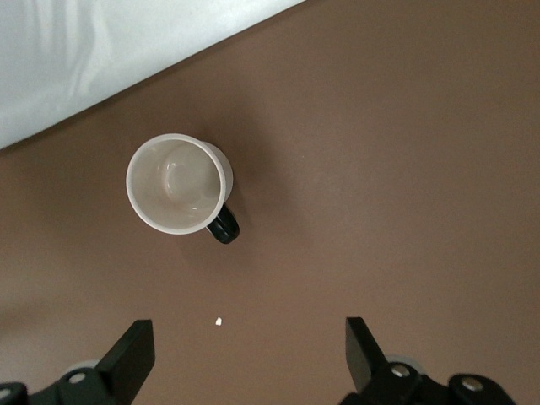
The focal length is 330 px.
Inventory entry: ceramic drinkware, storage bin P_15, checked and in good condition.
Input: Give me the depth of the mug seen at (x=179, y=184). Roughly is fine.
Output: 15 inches
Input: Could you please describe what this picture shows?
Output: The picture shows, from above, an empty white mug with a black handle on a plain brown surface, with a pale sheet-like area at the upper left and two black gripper fingers at the bottom edge.
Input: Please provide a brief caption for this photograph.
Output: Overhead view of a mug between gripper fingers
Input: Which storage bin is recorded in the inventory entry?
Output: Storage bin P_15
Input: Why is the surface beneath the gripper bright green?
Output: The surface is brown, not bright green.
